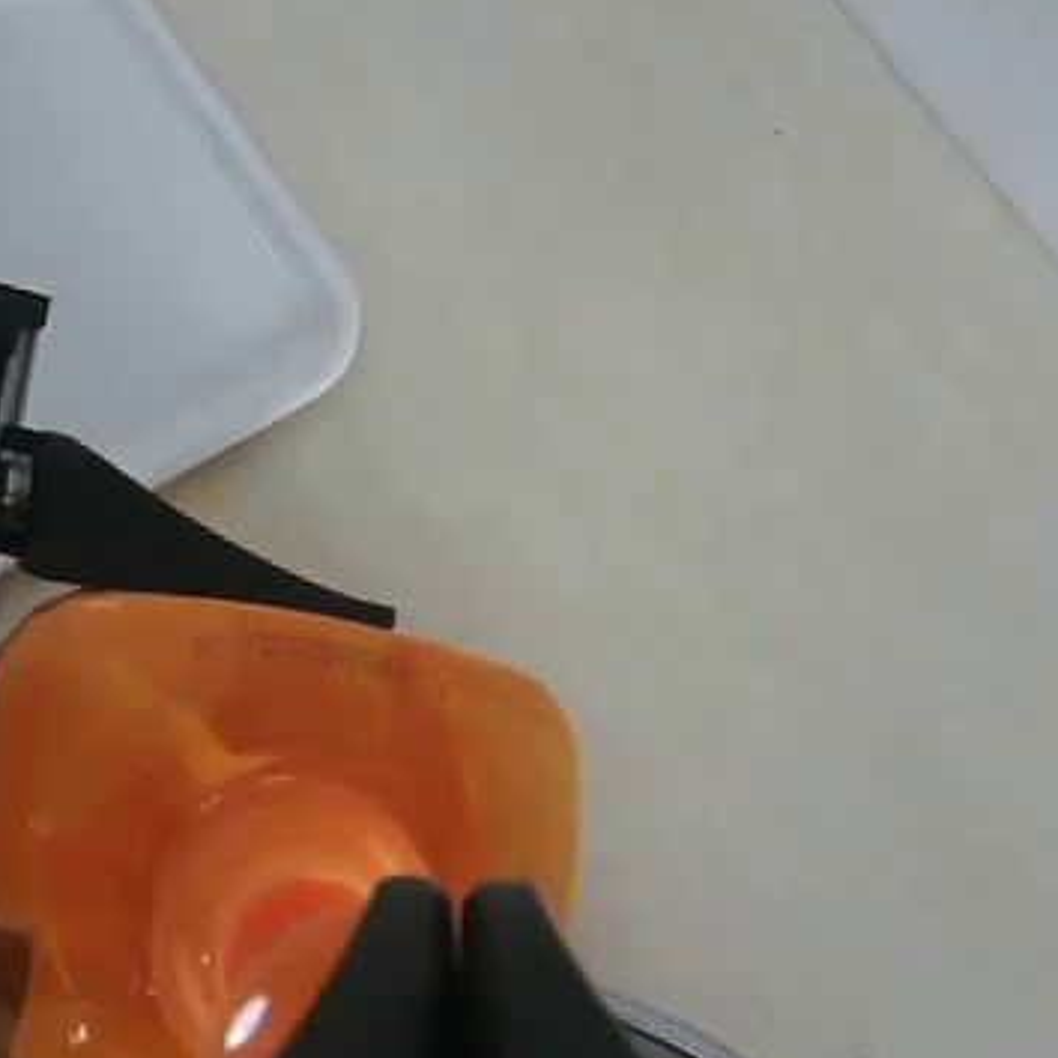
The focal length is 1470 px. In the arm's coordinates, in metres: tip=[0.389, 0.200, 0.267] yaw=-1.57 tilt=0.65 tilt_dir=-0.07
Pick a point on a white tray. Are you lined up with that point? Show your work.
White tray: at (1, 121)
Where the gripper would land if lowered vertically: (381, 1028)
Offset right in the picture ≈ -0.113 m
Offset up in the picture ≈ 0.241 m
Picture right, in the arm's axes = (cos(yaw), sin(yaw)) = (cos(-1.57), sin(-1.57)) = (0.001, -1.000)
Picture up, in the arm's axes = (-sin(yaw), cos(yaw)) = (1.000, 0.001)
Move = offset right × picture right + offset up × picture up = -0.113 × (0.001, -1.000) + 0.241 × (1.000, 0.001) = (0.241, 0.113) m
New position = tip + move = (0.389, 0.200) + (0.241, 0.113) = (0.630, 0.313) m
Length of the move = √(0.241² + 0.113²) = 0.266 m
Lined up (within 0.02 m)? 0.266 ≥ 0.02, so no
